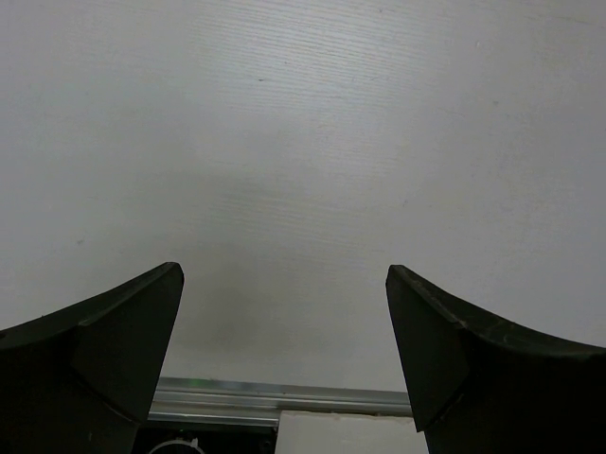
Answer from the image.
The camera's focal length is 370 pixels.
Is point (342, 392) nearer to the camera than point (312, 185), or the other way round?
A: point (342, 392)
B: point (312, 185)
B
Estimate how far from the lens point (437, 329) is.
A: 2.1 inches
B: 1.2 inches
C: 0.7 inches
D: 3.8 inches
D
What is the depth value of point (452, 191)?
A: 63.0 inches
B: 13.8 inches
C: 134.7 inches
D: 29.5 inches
B
